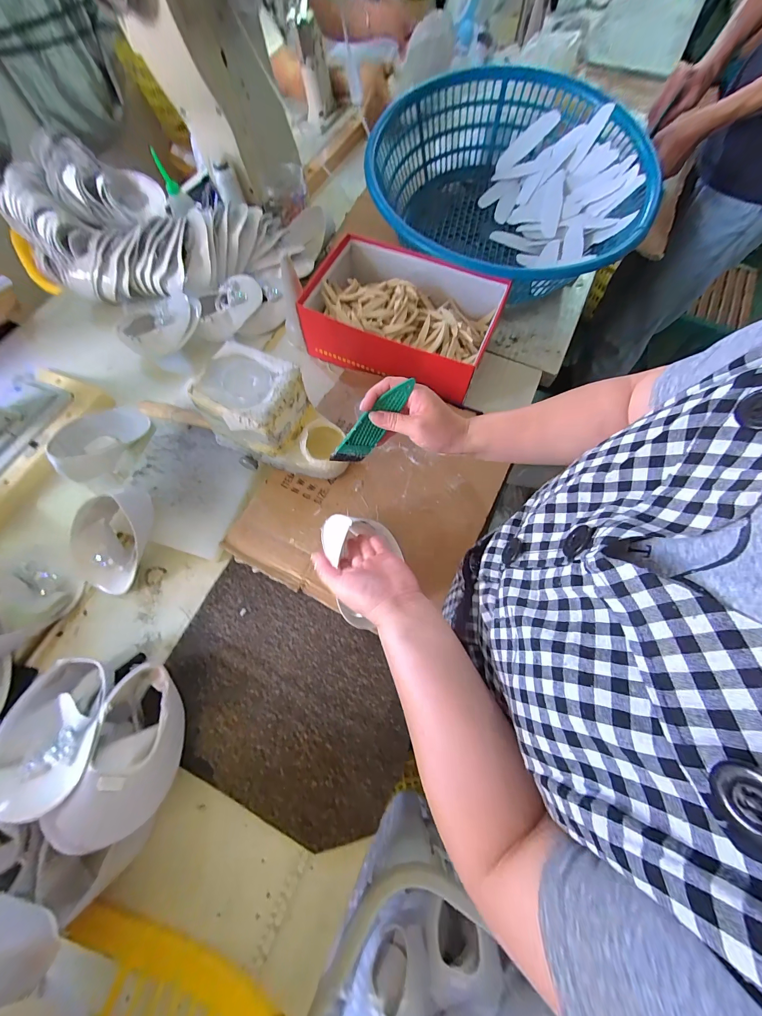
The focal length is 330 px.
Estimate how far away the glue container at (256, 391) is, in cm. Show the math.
Edges: (192, 382), (303, 425)
True size ≈ 16.8 cm
Apparent size = √((303 − 192)² + (425 − 382)²) = 119 px
Depth = focal length × true size ÷ apparent size = 330 × 16.8 ÷ 119 = 46.6 cm
